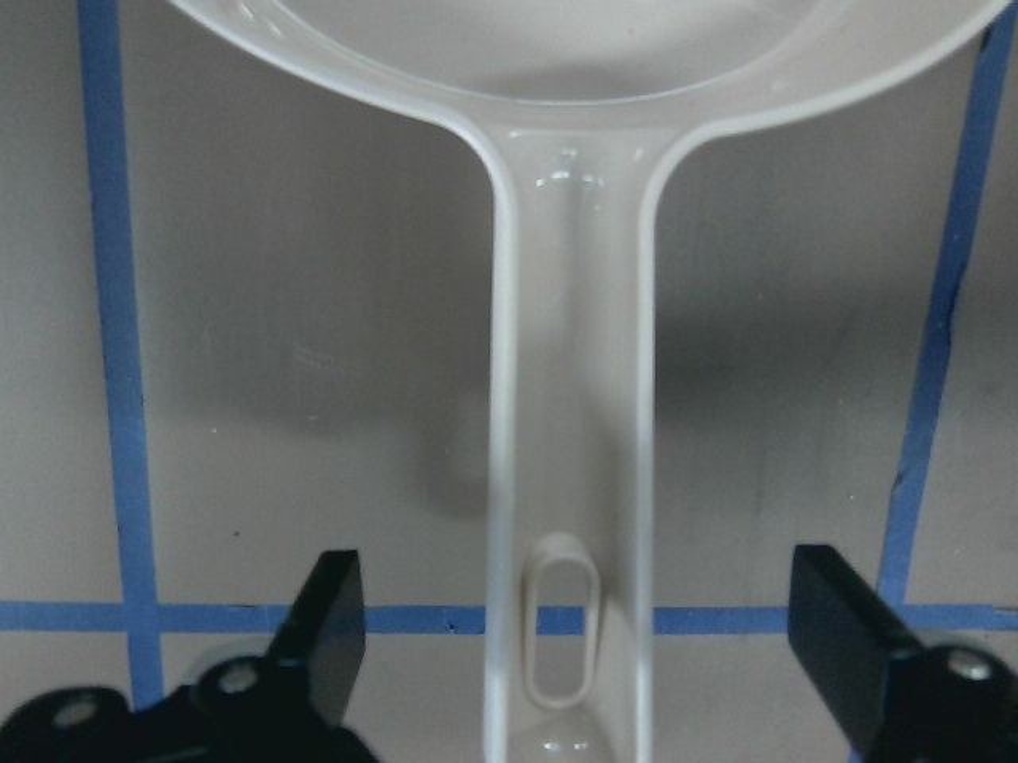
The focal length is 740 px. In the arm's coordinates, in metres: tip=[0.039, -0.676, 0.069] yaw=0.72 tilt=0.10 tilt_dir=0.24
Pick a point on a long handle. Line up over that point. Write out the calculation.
Long handle: at (570, 477)
Going straight down, the gripper lands at: (557, 496)
Offset right in the picture ≈ 0.003 m
Offset up in the picture ≈ 0.005 m
Picture right, in the arm's axes = (cos(yaw), sin(yaw)) = (cos(0.72), sin(0.72)) = (0.752, 0.659)
Picture up, in the arm's axes = (-sin(yaw), cos(yaw)) = (-0.659, 0.752)
Move = offset right * picture right + offset up * picture up = 0.003 * (0.752, 0.659) + 0.005 * (-0.659, 0.752) = (-0.001, 0.006) m
Target = tip + move = (0.039, -0.676) + (-0.001, 0.006) = (0.038, -0.670) m
Distance to move = sqrt((-0.001)^2 + 0.006^2) = 0.006 m
Lined up to begin with (within 0.02 m)? 0.006 < 0.02, so yes
